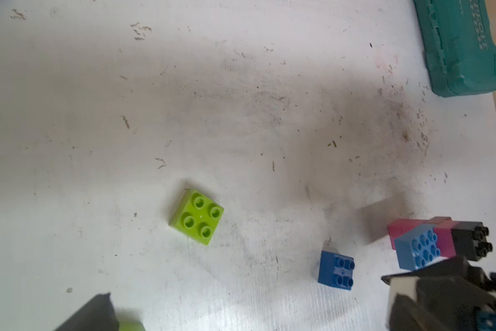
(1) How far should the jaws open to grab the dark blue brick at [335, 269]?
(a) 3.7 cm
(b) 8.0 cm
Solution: (a)
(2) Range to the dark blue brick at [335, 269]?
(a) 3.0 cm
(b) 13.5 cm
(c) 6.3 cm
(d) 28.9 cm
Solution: (d)
